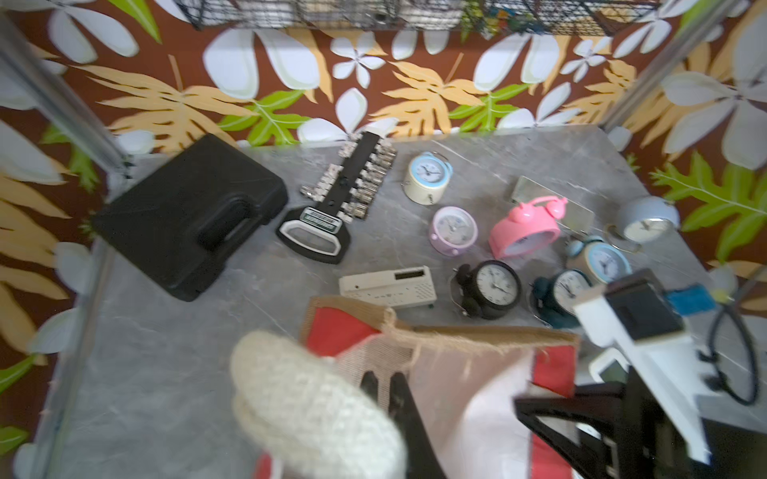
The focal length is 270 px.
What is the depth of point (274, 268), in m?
0.459
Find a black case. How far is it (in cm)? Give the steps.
Location: (179, 222)
Edge pixels: (154, 172), (235, 249)
Apparent span = sqrt((235 - 154)**2 + (249 - 172)**2) = 112 px
Physical span ~ 18.3 cm
Distance from the camera = focal length * physical span / apparent span = 270 * 18.3 / 112 = 44.1 cm
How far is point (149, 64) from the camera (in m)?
0.430
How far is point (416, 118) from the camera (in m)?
0.631
